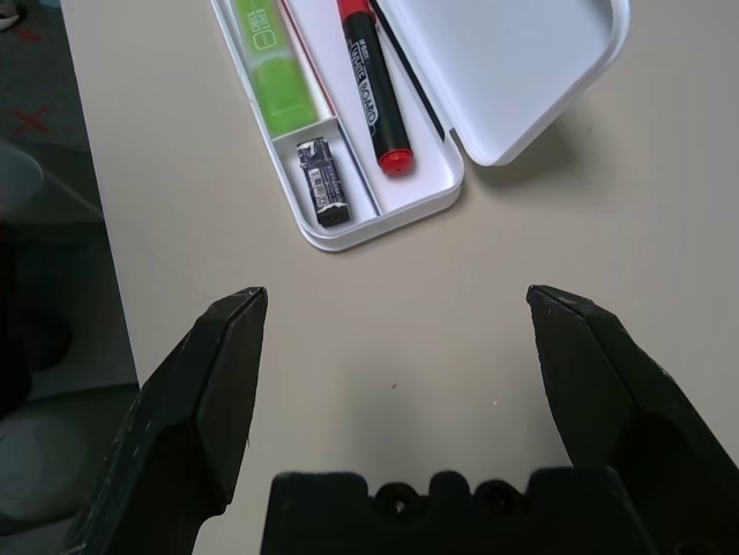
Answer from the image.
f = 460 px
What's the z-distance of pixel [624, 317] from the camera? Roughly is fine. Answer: 22 cm
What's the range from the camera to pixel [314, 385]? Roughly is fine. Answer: 22 cm
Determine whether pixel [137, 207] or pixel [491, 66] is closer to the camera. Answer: pixel [491, 66]
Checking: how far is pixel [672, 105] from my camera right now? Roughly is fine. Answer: 24 cm
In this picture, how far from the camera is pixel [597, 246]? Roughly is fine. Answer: 23 cm
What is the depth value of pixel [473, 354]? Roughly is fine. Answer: 22 cm
